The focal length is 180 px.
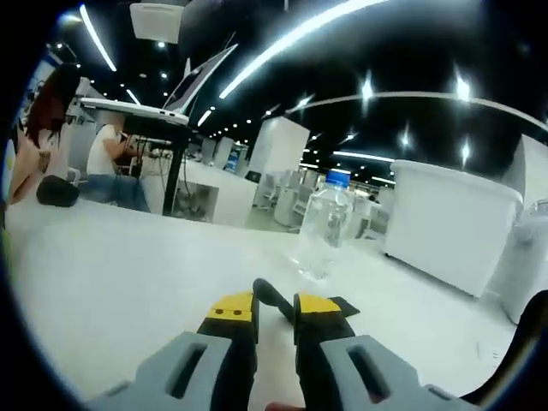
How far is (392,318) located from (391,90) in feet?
10.150

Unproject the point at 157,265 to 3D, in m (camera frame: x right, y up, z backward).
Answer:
(-0.120, -0.057, -0.137)

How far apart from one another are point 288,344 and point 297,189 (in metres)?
3.350

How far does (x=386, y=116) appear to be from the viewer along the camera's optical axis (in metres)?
2.919

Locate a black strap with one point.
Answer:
(267,298)

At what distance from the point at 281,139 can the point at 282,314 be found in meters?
4.626

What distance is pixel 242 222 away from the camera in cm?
188.3

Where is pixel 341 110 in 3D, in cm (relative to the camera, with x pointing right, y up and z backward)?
(132.1, 214.5, -347.6)

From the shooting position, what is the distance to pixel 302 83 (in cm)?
292.9

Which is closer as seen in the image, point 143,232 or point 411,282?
point 143,232

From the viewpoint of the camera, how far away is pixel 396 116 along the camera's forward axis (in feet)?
8.918

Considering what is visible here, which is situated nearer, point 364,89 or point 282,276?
point 282,276

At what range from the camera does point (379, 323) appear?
146 millimetres

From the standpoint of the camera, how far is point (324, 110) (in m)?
3.747

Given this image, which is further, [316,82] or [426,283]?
[316,82]

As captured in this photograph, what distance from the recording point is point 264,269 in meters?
0.215

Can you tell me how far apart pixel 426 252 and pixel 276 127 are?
450.3cm

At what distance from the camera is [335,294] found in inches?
7.75
